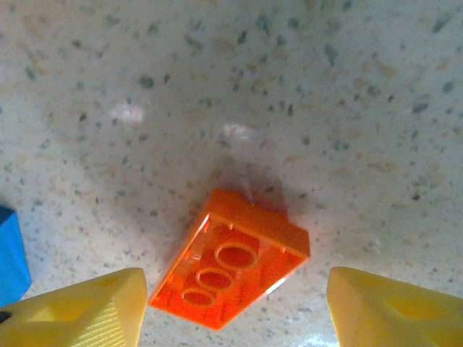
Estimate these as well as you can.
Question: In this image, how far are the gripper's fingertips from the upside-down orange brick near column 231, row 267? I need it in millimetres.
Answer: 11

